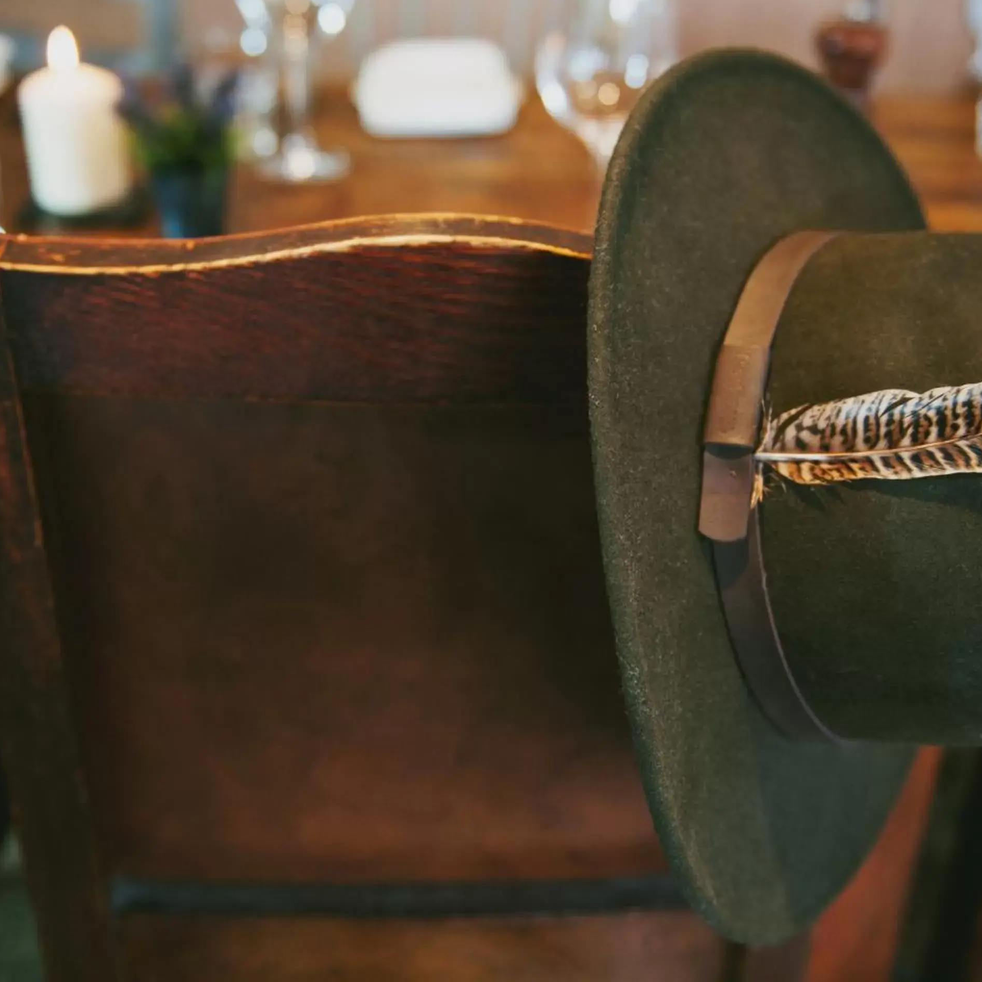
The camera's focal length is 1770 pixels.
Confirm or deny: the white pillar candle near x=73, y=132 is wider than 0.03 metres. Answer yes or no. yes
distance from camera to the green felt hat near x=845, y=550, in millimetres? Close to 636 millimetres.
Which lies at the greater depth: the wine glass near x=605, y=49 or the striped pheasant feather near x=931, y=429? The wine glass is further.
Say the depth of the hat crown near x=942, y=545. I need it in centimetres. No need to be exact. I'd estimate 63 centimetres.
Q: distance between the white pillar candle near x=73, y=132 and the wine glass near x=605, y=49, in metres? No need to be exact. My estimate is 0.34 metres.
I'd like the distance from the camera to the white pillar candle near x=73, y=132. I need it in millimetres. It's roughly 1040 millimetres from the lens.
